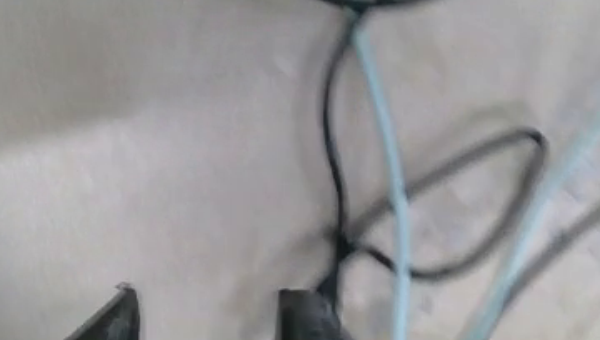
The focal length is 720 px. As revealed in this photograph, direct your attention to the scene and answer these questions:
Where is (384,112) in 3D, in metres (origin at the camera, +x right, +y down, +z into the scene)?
(0.027, -0.019, 0.236)

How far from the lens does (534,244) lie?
0.296 meters

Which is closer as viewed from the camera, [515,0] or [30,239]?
[30,239]

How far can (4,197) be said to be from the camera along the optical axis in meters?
0.191

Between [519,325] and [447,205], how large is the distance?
8.1 centimetres

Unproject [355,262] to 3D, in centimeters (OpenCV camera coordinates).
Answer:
(1.9, 3.3, 25.7)

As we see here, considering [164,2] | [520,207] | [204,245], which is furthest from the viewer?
[520,207]

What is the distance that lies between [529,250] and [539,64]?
79mm

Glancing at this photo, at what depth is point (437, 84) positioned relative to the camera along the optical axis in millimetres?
244

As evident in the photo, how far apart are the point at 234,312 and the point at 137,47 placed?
0.318 ft

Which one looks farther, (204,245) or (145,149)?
(204,245)

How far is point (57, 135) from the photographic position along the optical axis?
0.192 meters

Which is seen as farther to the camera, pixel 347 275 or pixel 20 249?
pixel 347 275

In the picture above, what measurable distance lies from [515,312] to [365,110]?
0.128m

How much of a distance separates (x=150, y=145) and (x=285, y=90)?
0.145ft

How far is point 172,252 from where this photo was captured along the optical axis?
0.221 meters

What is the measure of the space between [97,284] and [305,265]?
0.236 feet

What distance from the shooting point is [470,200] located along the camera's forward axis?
27.1 cm

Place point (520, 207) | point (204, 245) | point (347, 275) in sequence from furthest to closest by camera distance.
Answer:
point (520, 207) → point (347, 275) → point (204, 245)

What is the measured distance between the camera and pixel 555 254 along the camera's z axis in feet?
1.000

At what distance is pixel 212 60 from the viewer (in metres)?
0.205

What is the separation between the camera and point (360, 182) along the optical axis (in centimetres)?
24.4

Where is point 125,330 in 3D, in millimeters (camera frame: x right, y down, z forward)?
(-30, 28, 121)
